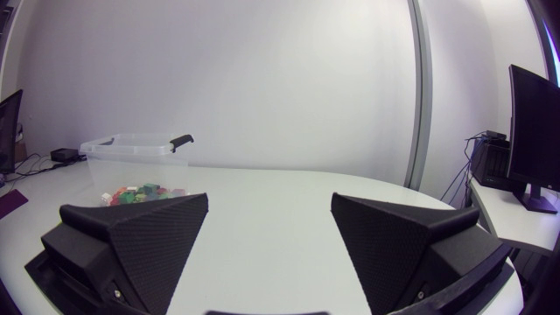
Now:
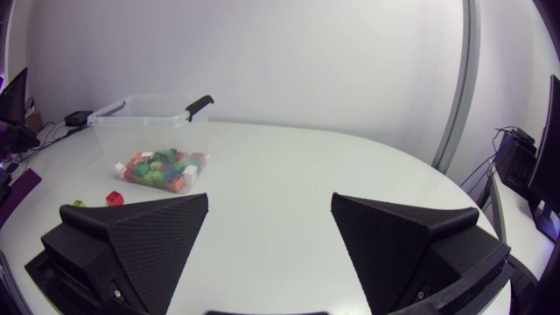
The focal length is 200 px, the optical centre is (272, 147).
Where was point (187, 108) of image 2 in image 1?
[171, 142]
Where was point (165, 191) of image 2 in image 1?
hidden
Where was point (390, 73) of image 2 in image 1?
[353, 109]
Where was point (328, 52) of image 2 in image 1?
[294, 96]
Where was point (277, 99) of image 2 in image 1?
[251, 143]
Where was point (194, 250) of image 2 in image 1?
hidden
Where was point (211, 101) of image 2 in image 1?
[191, 139]
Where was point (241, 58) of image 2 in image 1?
[217, 106]
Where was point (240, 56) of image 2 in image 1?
[216, 104]
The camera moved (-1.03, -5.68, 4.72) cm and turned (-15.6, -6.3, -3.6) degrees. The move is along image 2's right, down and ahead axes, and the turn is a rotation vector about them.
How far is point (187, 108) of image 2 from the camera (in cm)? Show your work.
In image 1: (171, 142)
Lens distortion: too large to triangulate
Depth by eye ≈ 32.2 cm
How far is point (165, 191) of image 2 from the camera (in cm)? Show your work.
In image 1: hidden, so can't triangulate
Depth by eye ≈ 39.3 cm
